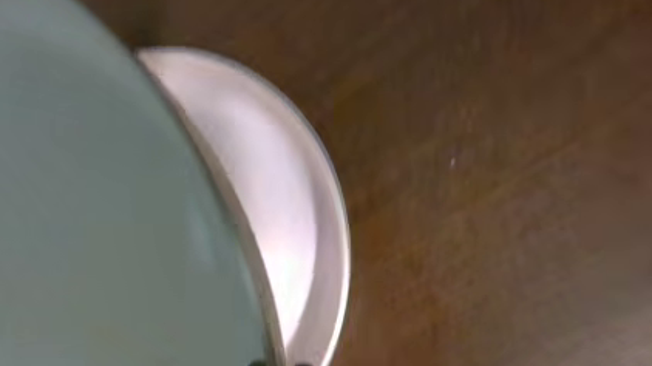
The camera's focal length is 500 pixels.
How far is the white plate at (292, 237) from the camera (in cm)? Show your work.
Actual size ≈ 13.2 cm
Edge pixels: (209, 53), (338, 337)
Apparent size = √((338 - 209)² + (337 - 53)²) = 312 px
Depth = focal length · actual size / apparent size = 500 · 13.2 / 312 = 21.2 cm
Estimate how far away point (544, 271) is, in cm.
19.0
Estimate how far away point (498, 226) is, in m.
0.196
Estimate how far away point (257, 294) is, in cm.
9.6
